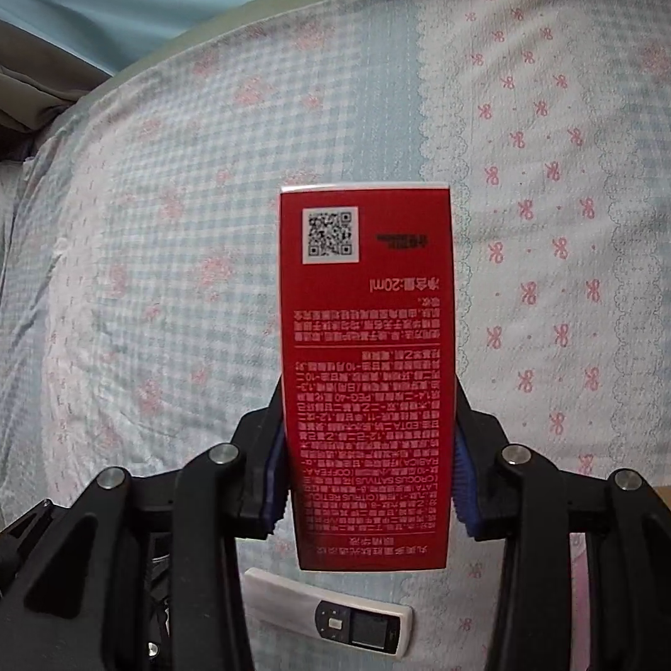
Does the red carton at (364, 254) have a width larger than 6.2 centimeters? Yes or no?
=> no
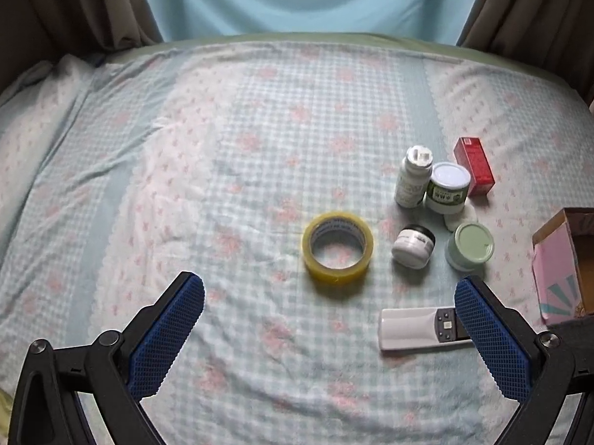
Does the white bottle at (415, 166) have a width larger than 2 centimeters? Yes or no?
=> yes
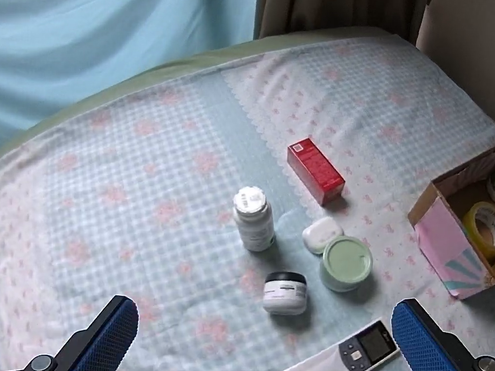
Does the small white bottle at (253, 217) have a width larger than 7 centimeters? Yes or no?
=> no
